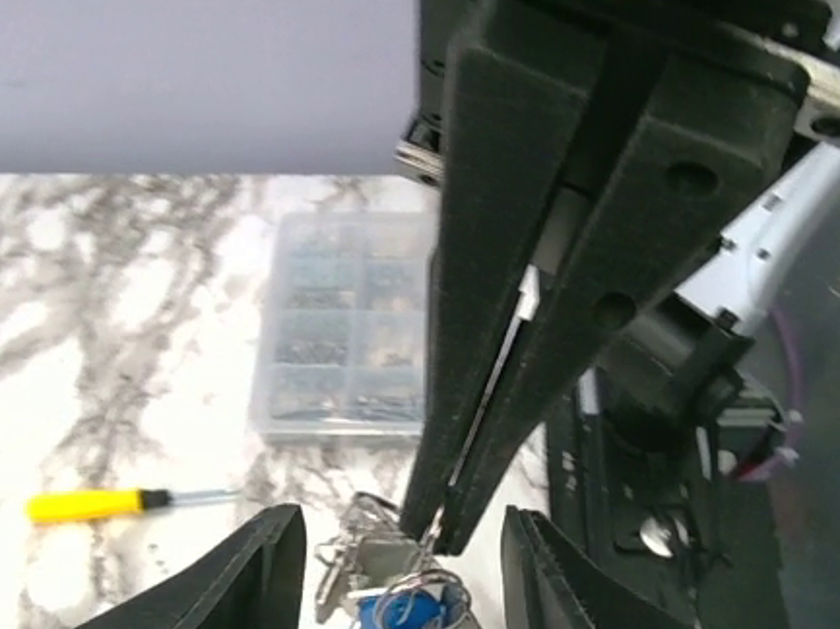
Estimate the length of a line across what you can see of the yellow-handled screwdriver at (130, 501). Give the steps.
Actual span ≈ 14.2 cm
Endpoints: (27, 510), (236, 492)
Span in the image = √((236 − 27)² + (510 − 492)²) = 210 px
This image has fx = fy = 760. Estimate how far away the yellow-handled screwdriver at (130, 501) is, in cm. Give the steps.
Distance from the camera = focal length × actual span / span in the image = 760 × 14.2 / 210 = 51.4 cm
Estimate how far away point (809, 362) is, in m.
0.595
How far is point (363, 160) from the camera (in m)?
0.724
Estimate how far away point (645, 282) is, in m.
0.133
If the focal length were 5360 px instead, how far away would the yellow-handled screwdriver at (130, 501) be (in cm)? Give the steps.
Distance from the camera = focal length × actual span / span in the image = 5360 × 14.2 / 210 = 362.4 cm
